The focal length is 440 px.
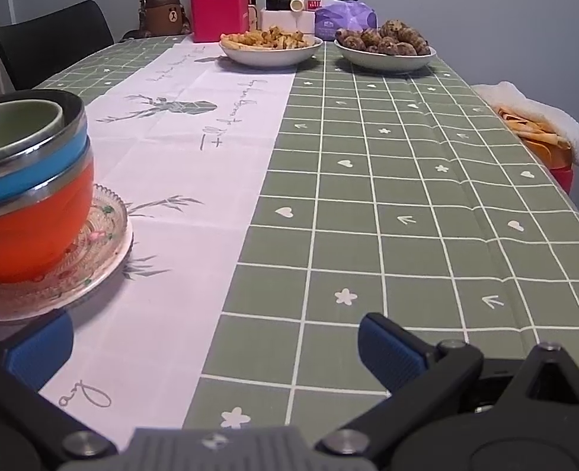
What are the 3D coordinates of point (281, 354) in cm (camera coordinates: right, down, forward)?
(-0.3, 6.6, 24.2)

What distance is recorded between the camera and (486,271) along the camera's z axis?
0.301 m

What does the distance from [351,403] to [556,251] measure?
0.225m

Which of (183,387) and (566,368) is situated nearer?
(566,368)

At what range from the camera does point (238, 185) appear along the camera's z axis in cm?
39.9

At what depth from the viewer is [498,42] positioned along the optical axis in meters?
1.142

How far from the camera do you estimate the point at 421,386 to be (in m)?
0.078

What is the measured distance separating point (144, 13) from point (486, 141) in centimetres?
94.9

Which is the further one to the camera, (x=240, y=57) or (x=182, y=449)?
(x=240, y=57)

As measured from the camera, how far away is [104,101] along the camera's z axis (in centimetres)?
61.5

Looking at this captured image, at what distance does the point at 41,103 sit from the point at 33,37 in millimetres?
737

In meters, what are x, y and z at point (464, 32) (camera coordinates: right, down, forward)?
(0.537, -0.575, 1.135)

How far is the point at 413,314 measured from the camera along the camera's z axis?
0.884 ft

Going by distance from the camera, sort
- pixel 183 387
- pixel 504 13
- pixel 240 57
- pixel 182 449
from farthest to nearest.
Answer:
1. pixel 504 13
2. pixel 240 57
3. pixel 183 387
4. pixel 182 449

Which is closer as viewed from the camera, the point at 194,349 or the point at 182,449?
the point at 182,449

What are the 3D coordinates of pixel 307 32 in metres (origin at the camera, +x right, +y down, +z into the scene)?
(0.059, -0.521, 1.070)

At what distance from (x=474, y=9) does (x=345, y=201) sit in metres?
1.071

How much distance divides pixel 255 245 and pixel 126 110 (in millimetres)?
368

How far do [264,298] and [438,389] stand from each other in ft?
0.677

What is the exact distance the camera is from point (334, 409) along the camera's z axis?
0.699 ft

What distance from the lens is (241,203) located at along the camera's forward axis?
1.221 feet

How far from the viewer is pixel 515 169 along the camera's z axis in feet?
1.435

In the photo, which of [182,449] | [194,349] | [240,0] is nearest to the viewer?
[182,449]
